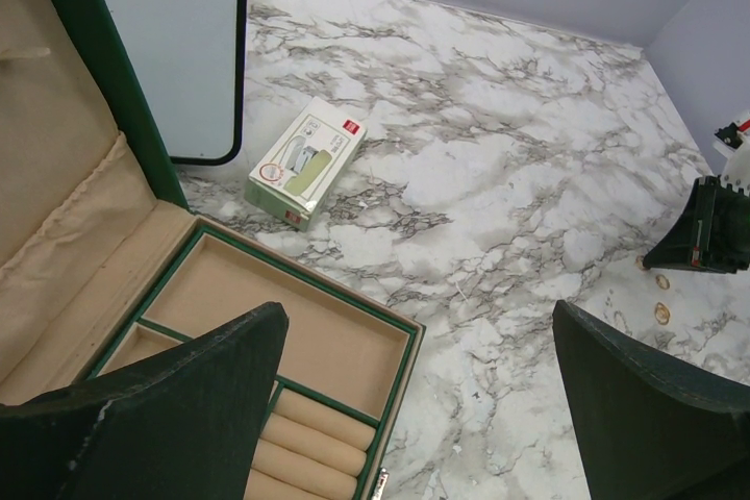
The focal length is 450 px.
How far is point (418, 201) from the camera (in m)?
0.442
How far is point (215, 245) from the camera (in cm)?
28.3
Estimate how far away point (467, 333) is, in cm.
40.2
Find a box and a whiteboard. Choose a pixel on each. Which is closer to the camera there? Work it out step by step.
Box: at (293, 177), depth: about 34.9 cm
Whiteboard: at (182, 35), depth: about 28.6 cm
Comparison: 28.6 < 34.9
Closer to the camera: whiteboard
